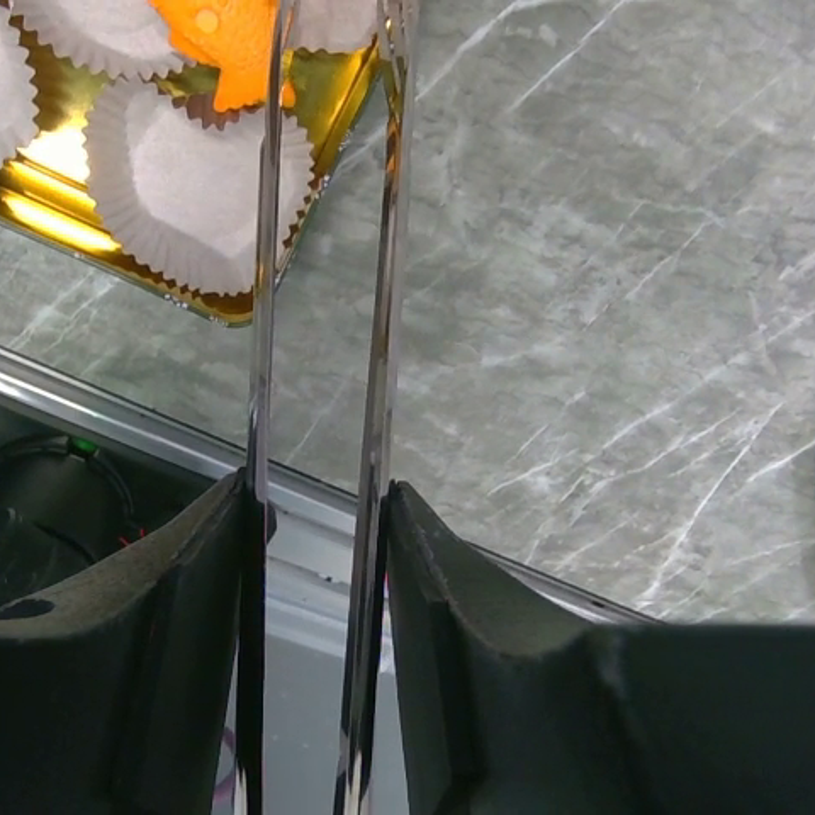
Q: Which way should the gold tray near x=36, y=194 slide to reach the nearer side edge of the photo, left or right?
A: Left.
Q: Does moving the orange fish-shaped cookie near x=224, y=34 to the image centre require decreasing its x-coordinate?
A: No.
